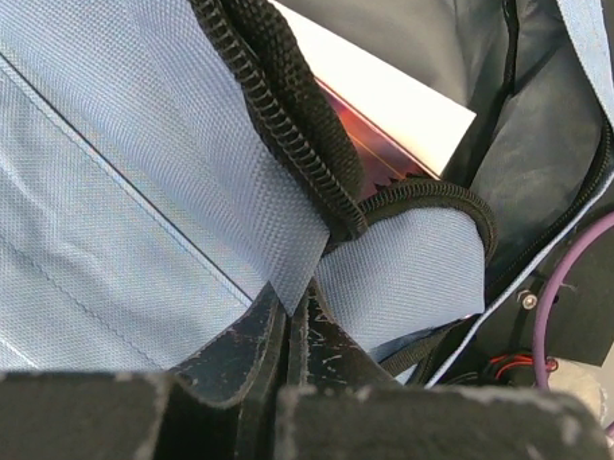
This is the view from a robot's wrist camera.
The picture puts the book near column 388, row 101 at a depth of 9 inches.
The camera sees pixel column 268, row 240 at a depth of 5 inches.
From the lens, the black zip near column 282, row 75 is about 5 inches away.
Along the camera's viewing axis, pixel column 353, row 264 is 7 inches out.
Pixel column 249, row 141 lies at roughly 6 inches from the camera.
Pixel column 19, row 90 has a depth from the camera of 9 inches.
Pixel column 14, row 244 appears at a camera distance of 9 inches.
